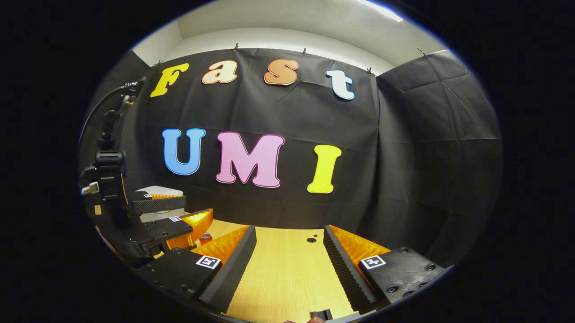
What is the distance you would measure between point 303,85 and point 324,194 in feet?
2.767

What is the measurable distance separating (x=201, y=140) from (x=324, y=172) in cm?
82.7

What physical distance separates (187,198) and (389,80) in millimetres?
1869

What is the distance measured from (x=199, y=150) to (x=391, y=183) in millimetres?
1288

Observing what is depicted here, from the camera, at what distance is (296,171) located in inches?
34.49

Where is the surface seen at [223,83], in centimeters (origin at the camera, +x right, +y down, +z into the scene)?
(-44.2, -62.7, 74.4)

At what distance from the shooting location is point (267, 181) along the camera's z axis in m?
0.863

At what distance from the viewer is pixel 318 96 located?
2.727 ft

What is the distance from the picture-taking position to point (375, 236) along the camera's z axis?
80.7 centimetres

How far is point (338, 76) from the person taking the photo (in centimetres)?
82.7

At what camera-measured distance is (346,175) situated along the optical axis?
2.992 ft

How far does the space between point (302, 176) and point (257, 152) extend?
12.53 inches

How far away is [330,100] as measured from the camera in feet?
2.760

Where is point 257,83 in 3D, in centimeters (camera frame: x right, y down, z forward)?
(-20.6, -60.9, 78.7)

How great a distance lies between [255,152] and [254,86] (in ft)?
1.623

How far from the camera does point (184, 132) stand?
74.2 cm

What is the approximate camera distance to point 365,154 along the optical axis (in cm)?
91.3

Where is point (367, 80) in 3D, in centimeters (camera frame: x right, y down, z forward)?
(65.7, -80.5, 85.8)
